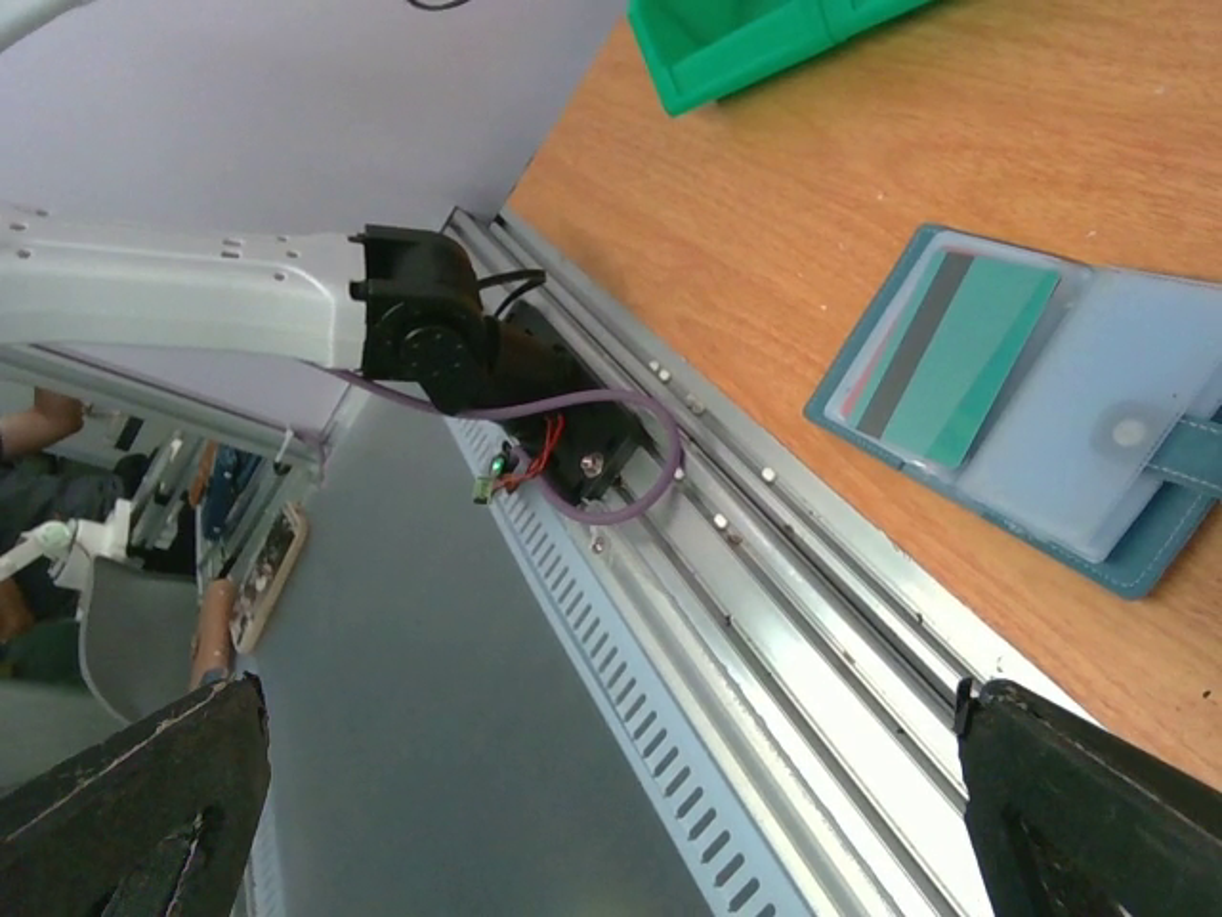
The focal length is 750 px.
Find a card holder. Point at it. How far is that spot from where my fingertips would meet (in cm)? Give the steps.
Where the fingertips would meet: at (610, 719), depth ≈ 9.5 cm
Card holder: at (1045, 392), depth ≈ 26.9 cm
Ahead = object depth − fingertip depth = 26.9 − 9.5 = 17.4 cm
Right of the fingertips ≈ 15.8 cm
Down from the fingertips ≈ -5.6 cm
Total distance = √(ahead² + right² + down²) = √(17.4² + 15.8² + (-5.6)²) = 24.2 cm
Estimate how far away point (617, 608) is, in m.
0.41
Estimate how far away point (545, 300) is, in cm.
56.7
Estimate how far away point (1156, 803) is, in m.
0.06
